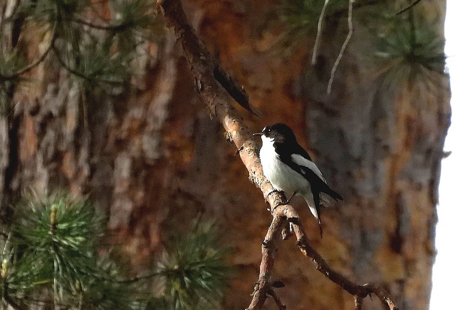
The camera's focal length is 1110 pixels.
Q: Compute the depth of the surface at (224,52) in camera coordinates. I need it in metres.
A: Close to 1.323 m.
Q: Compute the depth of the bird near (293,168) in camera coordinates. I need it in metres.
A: Close to 1.235 m.
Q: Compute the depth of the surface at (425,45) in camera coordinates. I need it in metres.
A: Close to 1.208 m.
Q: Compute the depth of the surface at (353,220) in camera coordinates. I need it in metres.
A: Close to 1.334 m.
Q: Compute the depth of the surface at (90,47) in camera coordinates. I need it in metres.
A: Close to 1.219 m.
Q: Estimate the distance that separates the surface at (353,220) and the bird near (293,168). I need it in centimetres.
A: Roughly 14.1 cm.
